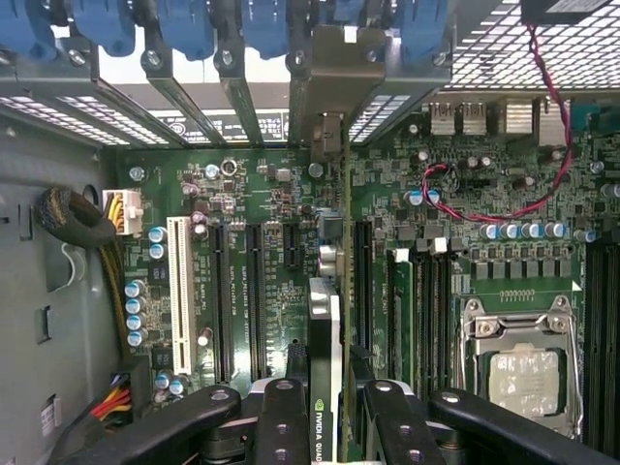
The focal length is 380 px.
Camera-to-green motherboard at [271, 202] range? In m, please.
Approx. 0.22m

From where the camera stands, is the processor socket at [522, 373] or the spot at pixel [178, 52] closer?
The spot at pixel [178, 52]

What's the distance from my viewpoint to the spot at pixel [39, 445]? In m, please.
Approx. 0.15m

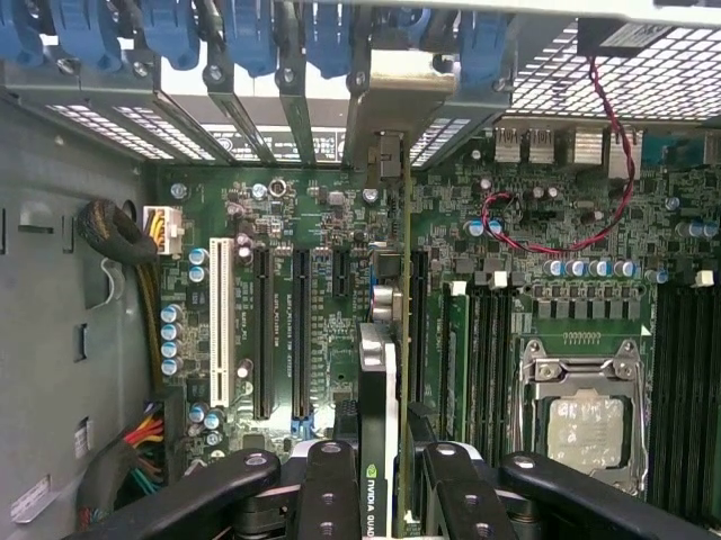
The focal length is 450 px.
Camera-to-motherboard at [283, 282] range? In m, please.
Approx. 0.24m

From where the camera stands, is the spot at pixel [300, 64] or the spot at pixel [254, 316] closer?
The spot at pixel [300, 64]

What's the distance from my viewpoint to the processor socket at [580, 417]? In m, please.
Approx. 0.24m

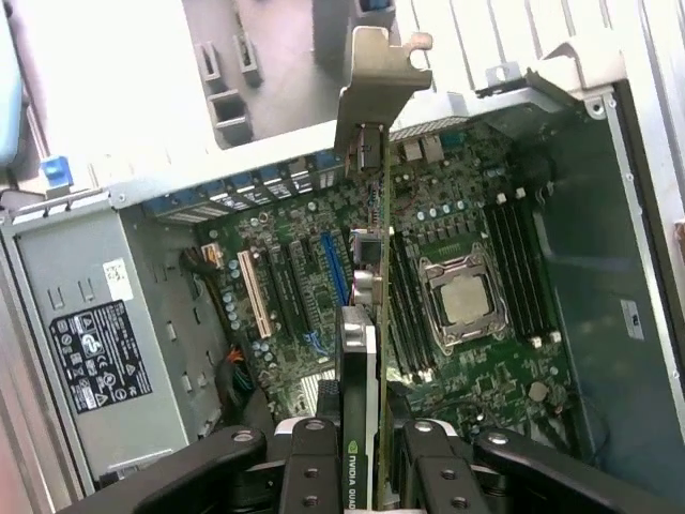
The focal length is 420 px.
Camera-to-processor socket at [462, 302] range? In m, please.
Approx. 0.42m

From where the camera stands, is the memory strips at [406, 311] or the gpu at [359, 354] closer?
The gpu

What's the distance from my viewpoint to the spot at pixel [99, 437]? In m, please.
Approx. 0.27m

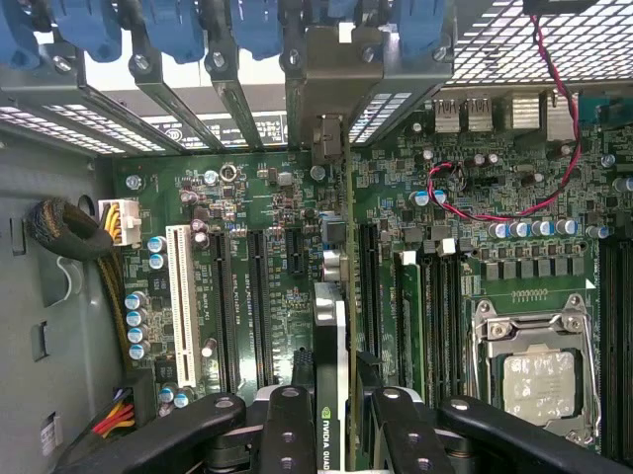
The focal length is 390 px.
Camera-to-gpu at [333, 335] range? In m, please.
Approx. 0.12m

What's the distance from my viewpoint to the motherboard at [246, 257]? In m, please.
Approx. 0.22m

